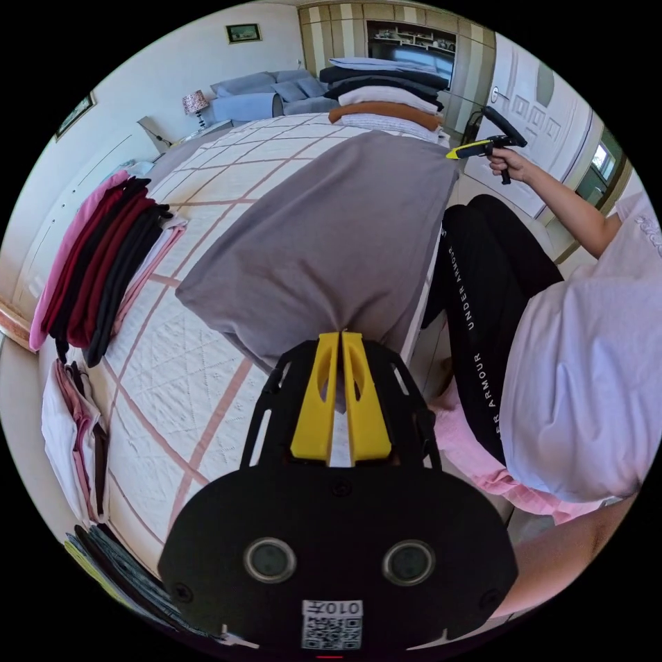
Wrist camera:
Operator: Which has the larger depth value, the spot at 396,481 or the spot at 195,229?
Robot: the spot at 195,229
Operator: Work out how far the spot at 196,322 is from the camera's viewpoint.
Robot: 21.7 cm
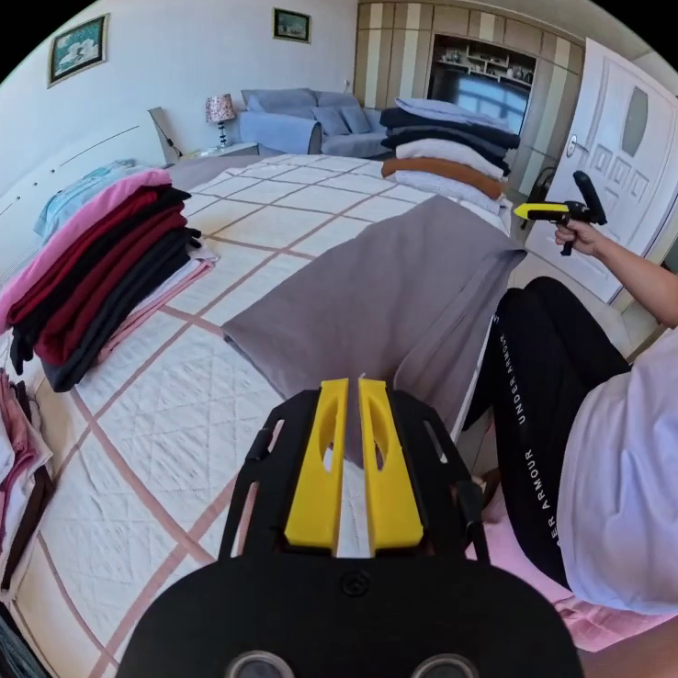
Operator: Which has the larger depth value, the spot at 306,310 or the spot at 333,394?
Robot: the spot at 306,310
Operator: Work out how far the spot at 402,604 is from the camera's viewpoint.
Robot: 3.2 cm
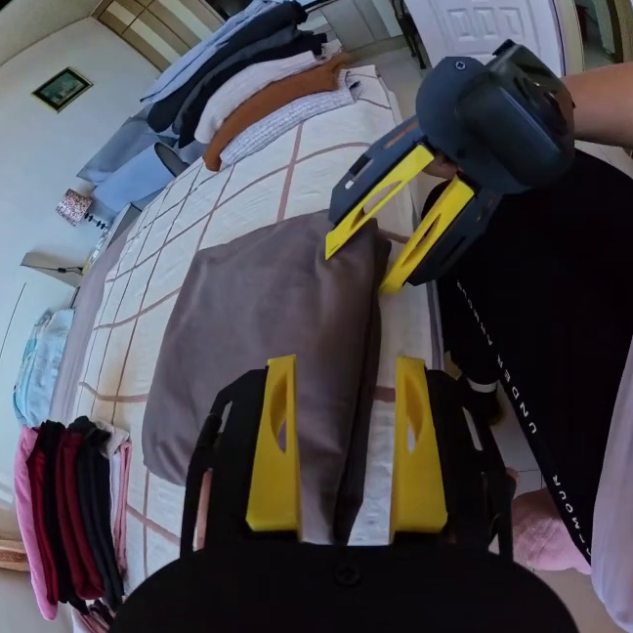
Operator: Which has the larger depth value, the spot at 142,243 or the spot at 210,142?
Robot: the spot at 142,243
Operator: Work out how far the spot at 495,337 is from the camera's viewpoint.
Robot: 26.7 cm
